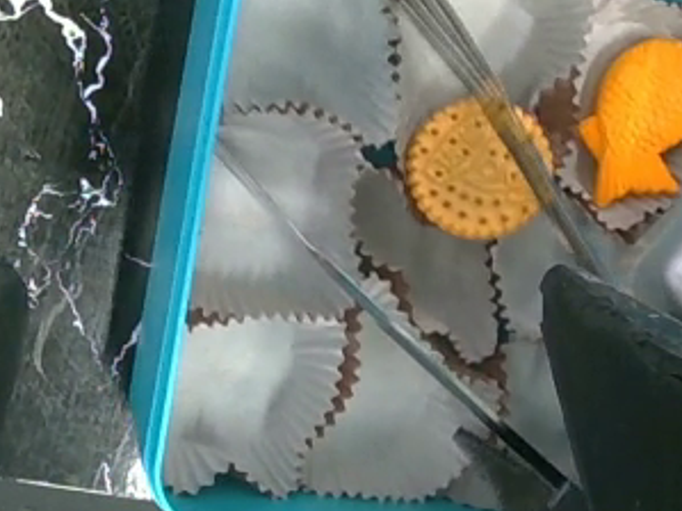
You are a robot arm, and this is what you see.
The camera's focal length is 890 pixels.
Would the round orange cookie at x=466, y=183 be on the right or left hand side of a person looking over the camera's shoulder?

right

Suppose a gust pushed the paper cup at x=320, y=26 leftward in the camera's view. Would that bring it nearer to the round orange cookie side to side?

no

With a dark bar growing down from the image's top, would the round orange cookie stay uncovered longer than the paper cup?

yes

